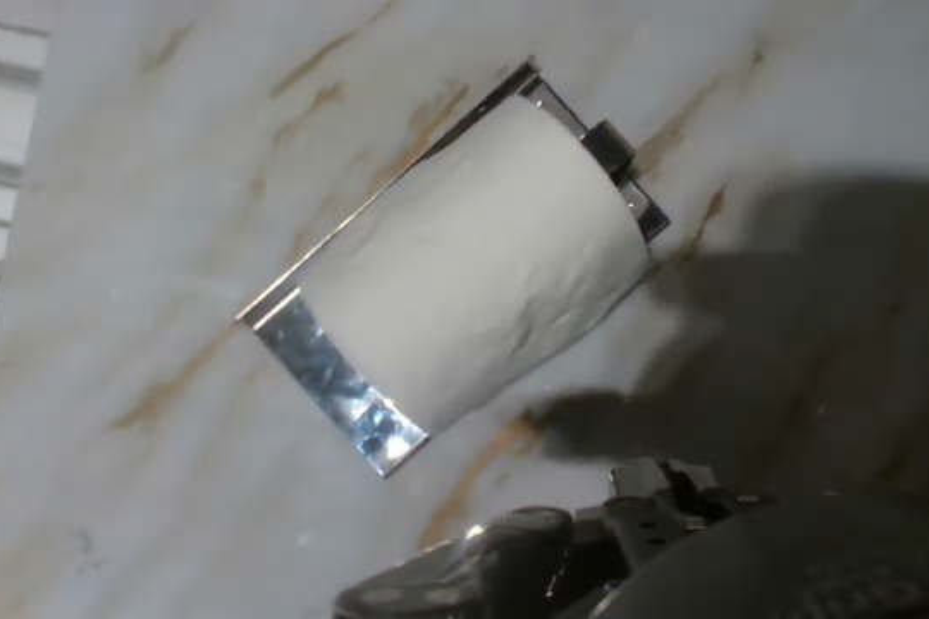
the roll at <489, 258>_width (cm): 10.8
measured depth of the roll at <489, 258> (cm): 26.0
